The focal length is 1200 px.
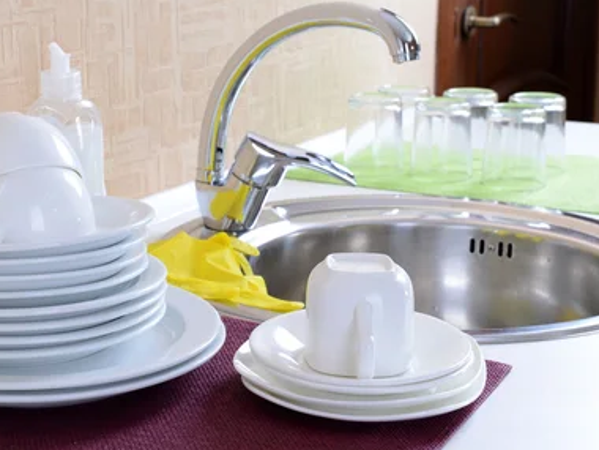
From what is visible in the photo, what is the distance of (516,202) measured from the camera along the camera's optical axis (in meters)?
1.61

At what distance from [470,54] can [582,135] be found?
0.92m

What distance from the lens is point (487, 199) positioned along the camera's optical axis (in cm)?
164

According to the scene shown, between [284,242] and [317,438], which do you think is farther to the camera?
[284,242]

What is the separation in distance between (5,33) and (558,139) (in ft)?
3.01

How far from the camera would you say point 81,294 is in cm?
91

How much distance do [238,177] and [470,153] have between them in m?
0.47

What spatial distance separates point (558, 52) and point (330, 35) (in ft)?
7.26

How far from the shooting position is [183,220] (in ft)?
5.05

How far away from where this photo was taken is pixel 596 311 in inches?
58.4

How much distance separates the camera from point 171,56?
1565 millimetres

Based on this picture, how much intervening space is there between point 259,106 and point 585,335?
0.82 meters

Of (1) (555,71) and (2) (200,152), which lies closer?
(2) (200,152)

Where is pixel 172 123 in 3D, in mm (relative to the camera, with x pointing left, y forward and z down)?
(169, 1590, -134)

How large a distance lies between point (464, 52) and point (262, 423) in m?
2.17

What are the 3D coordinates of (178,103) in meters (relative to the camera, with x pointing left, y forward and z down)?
(0.16, 1.60, -0.16)

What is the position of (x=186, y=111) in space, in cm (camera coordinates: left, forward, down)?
(15, 162, -15)

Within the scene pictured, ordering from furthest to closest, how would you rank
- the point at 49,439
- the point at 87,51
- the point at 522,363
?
the point at 87,51
the point at 522,363
the point at 49,439

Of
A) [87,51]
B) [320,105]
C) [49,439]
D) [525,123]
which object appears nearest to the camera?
[49,439]

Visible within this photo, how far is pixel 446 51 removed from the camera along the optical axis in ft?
8.76

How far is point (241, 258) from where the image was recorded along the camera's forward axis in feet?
4.46

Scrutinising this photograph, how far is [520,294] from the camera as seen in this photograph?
5.15 ft

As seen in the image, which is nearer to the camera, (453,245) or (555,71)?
(453,245)
